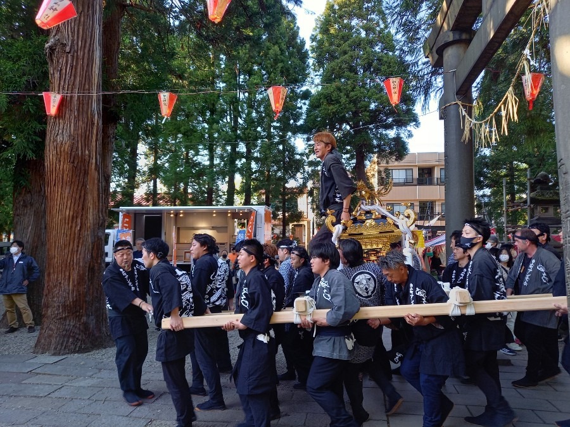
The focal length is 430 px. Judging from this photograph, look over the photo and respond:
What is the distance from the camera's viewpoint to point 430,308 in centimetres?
341

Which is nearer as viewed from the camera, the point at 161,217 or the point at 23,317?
the point at 23,317

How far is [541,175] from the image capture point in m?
12.5

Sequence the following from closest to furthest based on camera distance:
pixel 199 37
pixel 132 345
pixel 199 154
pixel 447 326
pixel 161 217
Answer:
pixel 447 326
pixel 132 345
pixel 199 37
pixel 161 217
pixel 199 154

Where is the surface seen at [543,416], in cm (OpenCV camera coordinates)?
(256, 201, 420)

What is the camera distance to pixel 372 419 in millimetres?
4203

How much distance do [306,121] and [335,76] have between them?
2547 mm

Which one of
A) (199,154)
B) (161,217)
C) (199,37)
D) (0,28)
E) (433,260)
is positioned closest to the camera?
(0,28)

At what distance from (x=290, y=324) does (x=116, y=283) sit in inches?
81.6

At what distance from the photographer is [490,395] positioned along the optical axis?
3900 millimetres

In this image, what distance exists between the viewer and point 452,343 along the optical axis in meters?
3.62

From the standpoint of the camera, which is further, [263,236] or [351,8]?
[351,8]

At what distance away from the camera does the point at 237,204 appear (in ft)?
90.9

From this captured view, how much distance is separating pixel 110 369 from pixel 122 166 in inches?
640

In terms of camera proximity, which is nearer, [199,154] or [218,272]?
[218,272]

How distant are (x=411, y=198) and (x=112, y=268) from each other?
3737cm

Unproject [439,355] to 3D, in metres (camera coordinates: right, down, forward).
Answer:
(1.29, 1.19, 3.57)

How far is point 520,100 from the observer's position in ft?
27.6

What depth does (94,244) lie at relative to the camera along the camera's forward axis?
7.11 metres

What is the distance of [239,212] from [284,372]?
12.5 meters

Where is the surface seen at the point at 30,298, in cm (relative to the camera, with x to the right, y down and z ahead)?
(-537, 180, 897)

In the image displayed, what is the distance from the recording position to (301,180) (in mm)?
23125

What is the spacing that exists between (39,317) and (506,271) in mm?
9359
